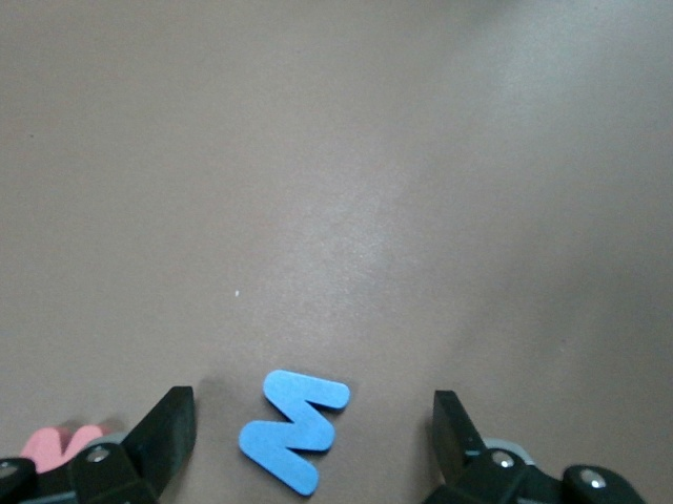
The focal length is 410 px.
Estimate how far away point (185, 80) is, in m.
0.213
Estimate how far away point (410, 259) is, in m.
0.180
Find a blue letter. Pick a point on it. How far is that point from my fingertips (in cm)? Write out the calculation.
Where the fingertips would meet: pixel (314, 410), depth ≈ 16.4 cm
Blue letter: pixel (267, 441), depth ≈ 14.2 cm
Forward = object depth − fingertip depth = 14.2 − 16.4 = -2.2 cm
Right of the fingertips ≈ -1.5 cm
Down from the fingertips ≈ 0.3 cm
Total distance = √(forward² + right² + down²) = √((-2.2)² + (-1.5)² + 0.3²) = 2.7 cm
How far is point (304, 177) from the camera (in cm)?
19.4
